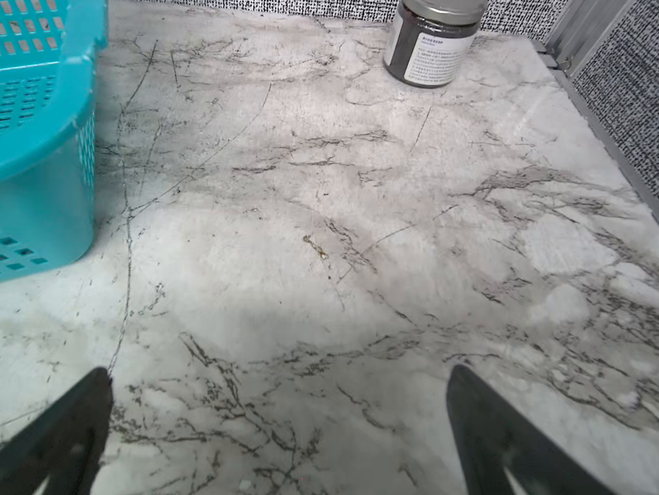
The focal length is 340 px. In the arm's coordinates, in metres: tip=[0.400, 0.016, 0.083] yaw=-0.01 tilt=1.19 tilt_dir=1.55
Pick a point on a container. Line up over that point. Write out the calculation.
Container: pixel (441, 7)
Spot straight below the gripper: (273, 435)
Error right in the image ≈ 0.121 m
Error up in the image ≈ 0.248 m
Image right, in the arm's axes = (cos(yaw), sin(yaw)) = (cos(-0.01), sin(-0.01)) = (1.000, -0.010)
Image up, in the arm's axes = (-sin(yaw), cos(yaw)) = (0.010, 1.000)
Move = error right × image right + error up × image up = 0.121 × (1.000, -0.010) + 0.248 × (0.010, 1.000) = (0.123, 0.247) m
Goal = tip + move = (0.400, 0.016) + (0.123, 0.247) = (0.523, 0.263) m
Length of the move = √(0.123² + 0.247²) = 0.276 m
Already lined up (within 0.02 m)? 0.276 ≥ 0.02, so no
